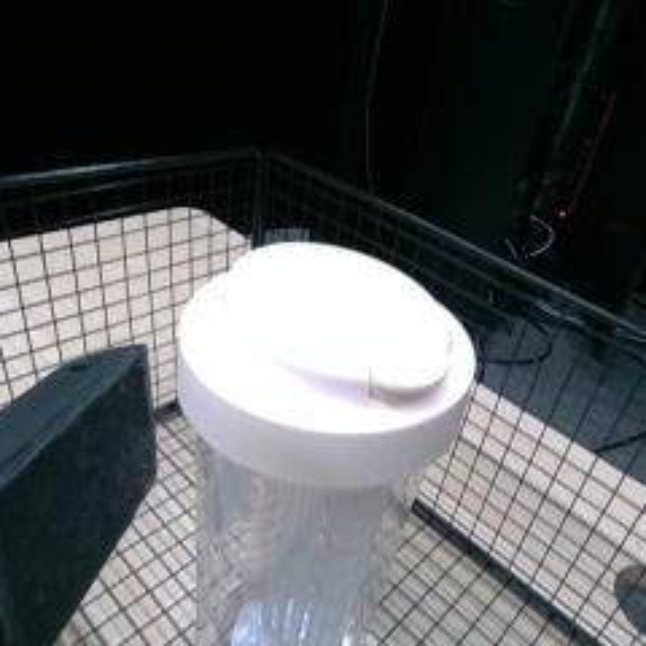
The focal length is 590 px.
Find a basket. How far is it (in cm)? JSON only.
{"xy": [569, 547], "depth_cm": 33.7}
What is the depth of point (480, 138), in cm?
152.9
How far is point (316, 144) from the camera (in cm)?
155.5
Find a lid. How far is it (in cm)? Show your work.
Pixel: (327, 356)
Opposite edges: (181, 331), (463, 401)
Size in the image = √((463 - 181)² + (401 - 331)²) = 291 px
Actual size ≈ 7.6 cm
Distance from the camera = focal length · actual size / size in the image = 590 · 7.6 / 291 = 15.4 cm
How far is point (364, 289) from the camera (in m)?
0.171
